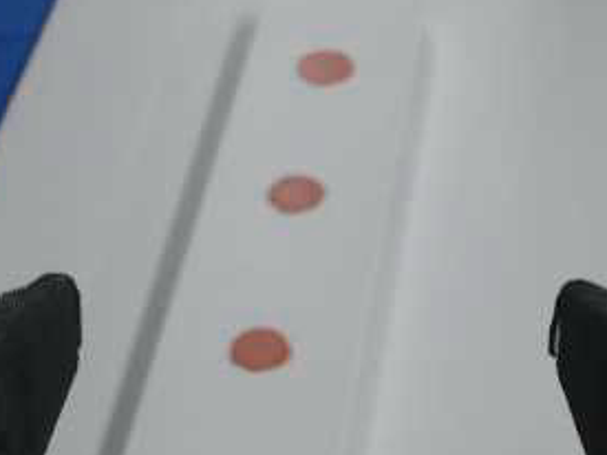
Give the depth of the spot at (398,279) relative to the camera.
16.2 inches

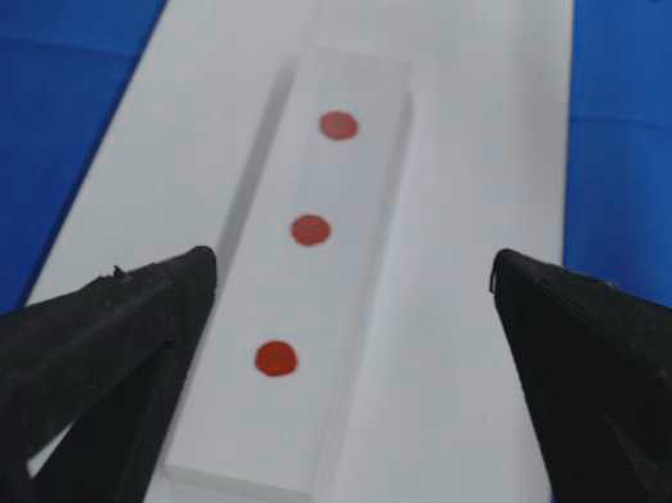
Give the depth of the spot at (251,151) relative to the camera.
15.4 inches

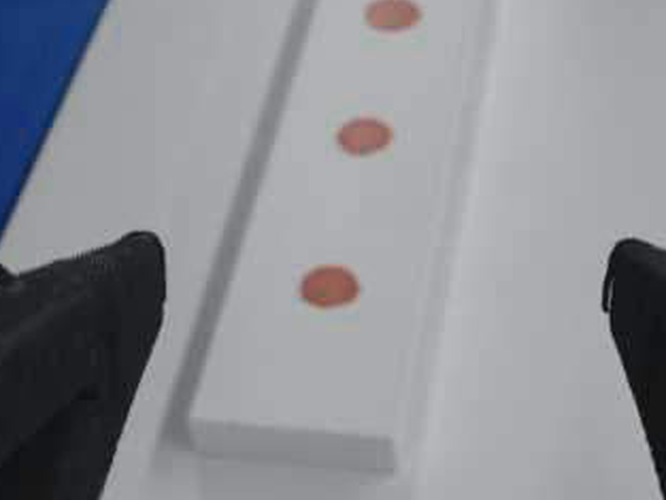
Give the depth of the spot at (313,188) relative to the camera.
15.7 inches

